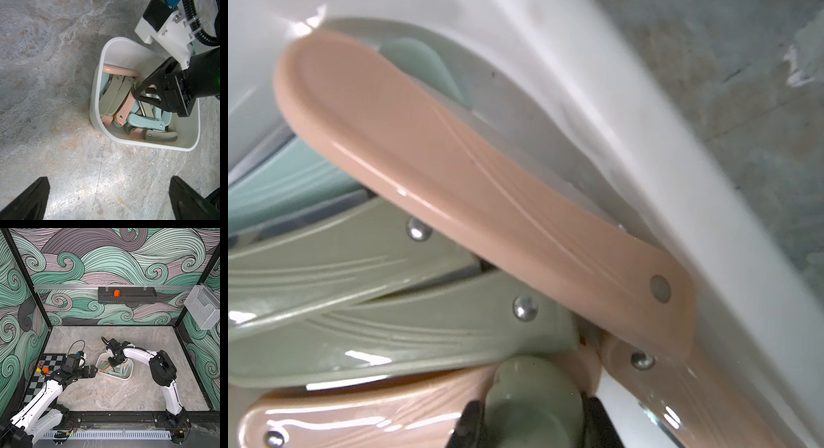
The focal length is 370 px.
Along the viewing direction, how far away is the sage-green fruit knife located at (532,447)? Measure in inches.
Approximately 3.3 inches

Distance between the surface at (401,280) and the sage-green fruit knife located at (532,447) please
Measure in inches.
Approximately 1.8 inches

Depth of the surface at (357,386) from the viewer? Measure in inches.
Approximately 4.0 inches

Estimate the distance from the camera to the surface at (390,318). Measure in inches.
Approximately 3.7 inches

Calculate the distance from the surface at (357,386) to the surface at (390,318). Measure in inches.
Approximately 0.9 inches

What distance is the surface at (354,46) from the camera at? Measure in inches.
Approximately 3.0 inches

